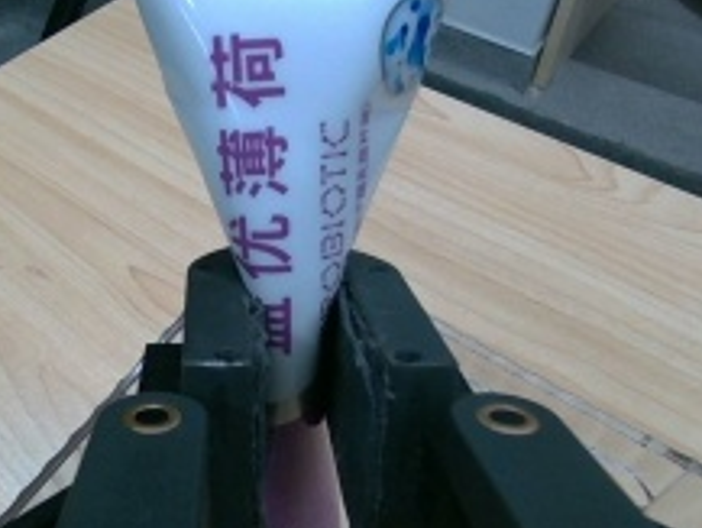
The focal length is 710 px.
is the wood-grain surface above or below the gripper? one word Below
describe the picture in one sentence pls A dark two-jaw gripper pinches a white tube with purple print above a light wood-grain surface, with grey and white areas in the background.
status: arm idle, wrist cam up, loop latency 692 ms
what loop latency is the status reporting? The reported loop latency is 692 ms.
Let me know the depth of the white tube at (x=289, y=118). Estimated at 0.076 metres.
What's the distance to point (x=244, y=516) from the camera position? Somewhere near 0.079 metres.
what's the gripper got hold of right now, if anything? It's holding a white tube with purple Chinese lettering between its two dark jaws.
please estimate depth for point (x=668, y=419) Its depth is about 0.261 metres.
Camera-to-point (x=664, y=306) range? Looks like 0.294 metres.
